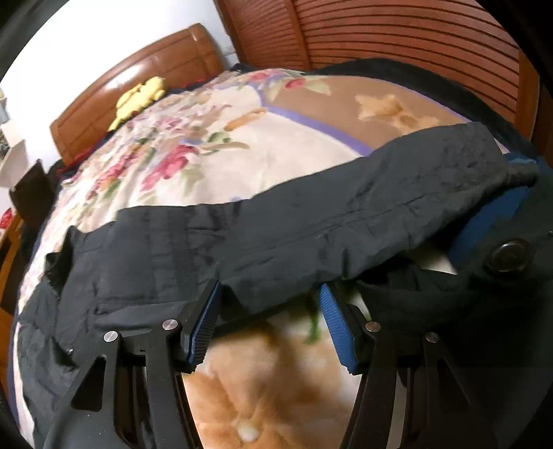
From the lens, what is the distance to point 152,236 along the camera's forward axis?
188 mm

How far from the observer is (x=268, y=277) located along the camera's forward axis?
12.6 centimetres

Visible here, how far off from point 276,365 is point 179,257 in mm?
122

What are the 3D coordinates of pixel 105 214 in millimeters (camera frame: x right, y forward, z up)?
(-356, 358, 31)

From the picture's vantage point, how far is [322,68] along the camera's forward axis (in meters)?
0.407

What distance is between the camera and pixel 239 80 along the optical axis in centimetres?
53.2

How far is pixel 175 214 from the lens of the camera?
208 mm

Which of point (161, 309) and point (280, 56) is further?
point (280, 56)

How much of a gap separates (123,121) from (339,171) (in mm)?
1485

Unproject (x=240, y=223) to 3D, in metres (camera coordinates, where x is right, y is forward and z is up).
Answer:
(-0.027, 0.197, 0.005)

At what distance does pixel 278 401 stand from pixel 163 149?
0.545 m

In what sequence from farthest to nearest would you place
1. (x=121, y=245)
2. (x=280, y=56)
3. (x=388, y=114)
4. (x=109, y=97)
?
(x=109, y=97) > (x=280, y=56) > (x=388, y=114) > (x=121, y=245)

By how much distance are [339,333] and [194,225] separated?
0.545 ft

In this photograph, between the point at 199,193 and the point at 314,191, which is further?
the point at 199,193

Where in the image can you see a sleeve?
[311,221]

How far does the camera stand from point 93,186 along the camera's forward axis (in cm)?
60.8

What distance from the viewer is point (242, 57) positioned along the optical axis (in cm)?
101.5

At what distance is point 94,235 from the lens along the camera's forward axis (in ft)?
0.914
